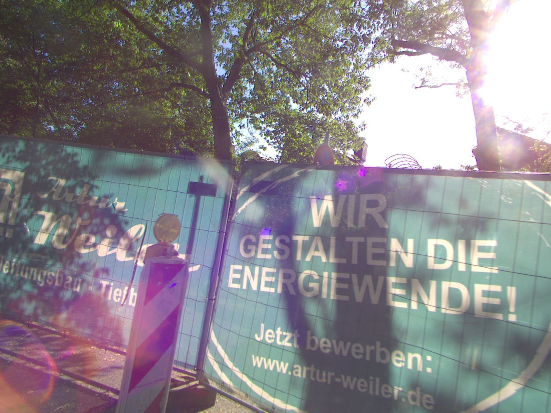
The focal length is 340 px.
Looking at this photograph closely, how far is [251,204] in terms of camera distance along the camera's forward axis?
2.84 meters

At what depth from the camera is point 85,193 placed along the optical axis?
3467 mm

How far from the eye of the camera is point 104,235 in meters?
3.35

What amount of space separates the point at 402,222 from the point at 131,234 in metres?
2.43

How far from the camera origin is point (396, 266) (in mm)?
2092

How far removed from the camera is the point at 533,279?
171 centimetres

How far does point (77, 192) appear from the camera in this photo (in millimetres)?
3503

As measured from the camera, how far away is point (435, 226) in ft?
6.62

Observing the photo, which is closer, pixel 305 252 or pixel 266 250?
pixel 305 252

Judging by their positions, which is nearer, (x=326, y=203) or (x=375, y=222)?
(x=375, y=222)

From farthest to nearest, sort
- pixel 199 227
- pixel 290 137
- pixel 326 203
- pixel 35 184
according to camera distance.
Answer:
pixel 290 137 > pixel 35 184 > pixel 199 227 > pixel 326 203

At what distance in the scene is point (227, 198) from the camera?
9.85 feet

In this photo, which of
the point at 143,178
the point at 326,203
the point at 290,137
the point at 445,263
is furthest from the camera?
the point at 290,137

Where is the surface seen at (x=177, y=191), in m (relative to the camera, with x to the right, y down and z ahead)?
(-0.89, -0.13, 3.14)

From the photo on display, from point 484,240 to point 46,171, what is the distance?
4.02 m

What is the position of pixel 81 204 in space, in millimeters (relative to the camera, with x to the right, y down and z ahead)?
(-1920, -15, 3479)

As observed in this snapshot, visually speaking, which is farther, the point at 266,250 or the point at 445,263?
the point at 266,250

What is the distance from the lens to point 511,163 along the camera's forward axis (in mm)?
17487

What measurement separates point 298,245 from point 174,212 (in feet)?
4.23

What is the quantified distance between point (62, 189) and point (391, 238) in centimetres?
325

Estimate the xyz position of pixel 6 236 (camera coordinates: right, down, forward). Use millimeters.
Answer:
(-2831, 304, 3722)

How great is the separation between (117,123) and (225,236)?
44.4 feet

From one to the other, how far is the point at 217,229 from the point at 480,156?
630 cm
